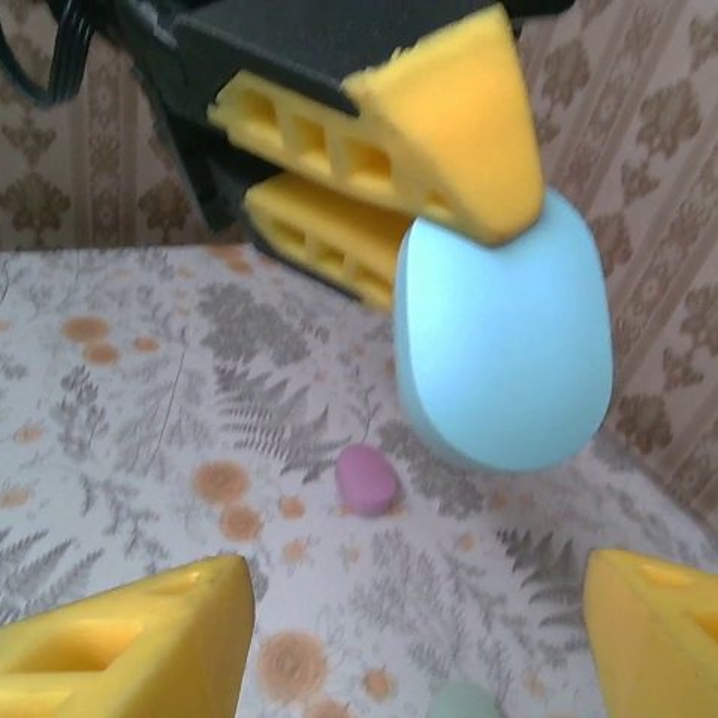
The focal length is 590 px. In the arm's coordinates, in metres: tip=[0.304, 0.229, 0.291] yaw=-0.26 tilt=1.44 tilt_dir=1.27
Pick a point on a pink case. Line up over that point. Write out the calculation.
Pink case: pixel (365, 479)
Where the gripper would land: below the picture
Offset right in the picture ≈ 0.034 m
Offset up in the picture ≈ 0.267 m
Picture right, in the arm's axes = (cos(yaw), sin(yaw)) = (cos(-0.26), sin(-0.26)) = (0.966, -0.257)
Picture up, in the arm's axes = (-sin(yaw), cos(yaw)) = (0.257, 0.966)
Move = offset right * picture right + offset up * picture up = 0.034 * (0.966, -0.257) + 0.267 * (0.257, 0.966) = (0.101, 0.249) m
Goal = tip + move = (0.304, 0.229) + (0.101, 0.249) = (0.405, 0.478) m
Distance to move = sqrt(0.101^2 + 0.249^2) = 0.269 m
Lined up before moving (within 0.02 m)? 0.269 >= 0.02, so no
